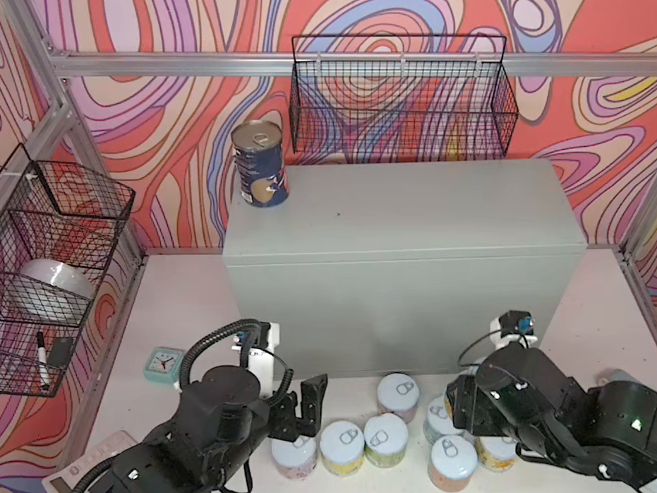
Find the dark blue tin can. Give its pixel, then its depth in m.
(257, 144), 0.734 m
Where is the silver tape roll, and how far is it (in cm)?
(53, 289), 71.3 cm
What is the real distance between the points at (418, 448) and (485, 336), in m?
0.428
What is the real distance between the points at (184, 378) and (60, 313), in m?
0.388
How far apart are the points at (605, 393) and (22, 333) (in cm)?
78.1
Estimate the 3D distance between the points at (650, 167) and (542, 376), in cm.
86.8
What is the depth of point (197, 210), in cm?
118.4
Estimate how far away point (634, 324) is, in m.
1.119
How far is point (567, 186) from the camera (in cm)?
115.9
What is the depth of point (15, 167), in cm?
82.2
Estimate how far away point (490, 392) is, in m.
0.497
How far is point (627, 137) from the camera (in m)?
1.068
